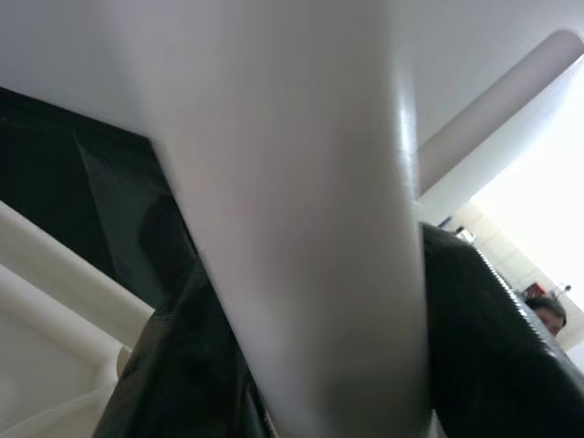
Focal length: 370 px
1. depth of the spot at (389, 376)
59 mm.
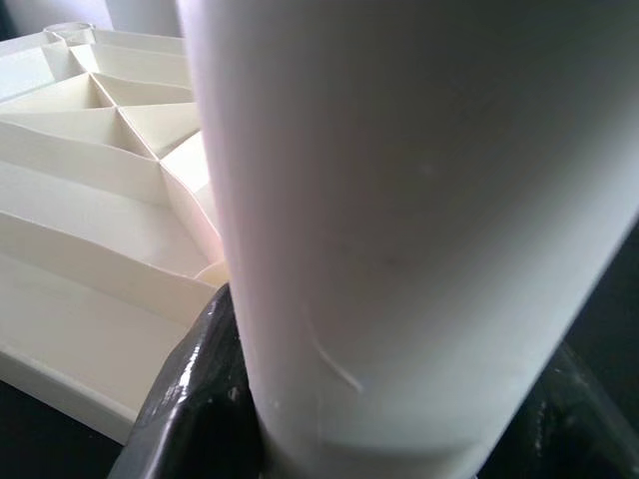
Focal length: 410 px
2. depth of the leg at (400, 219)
46 mm.
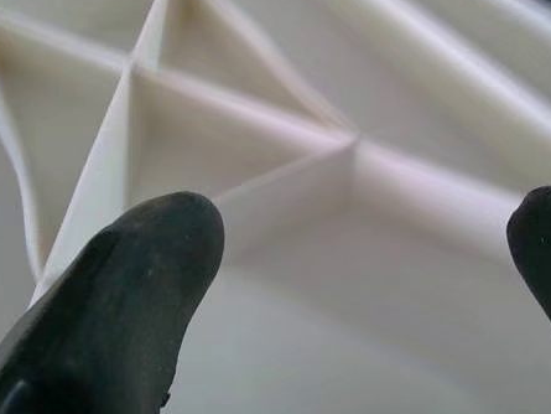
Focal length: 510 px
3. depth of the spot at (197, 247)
90 mm.
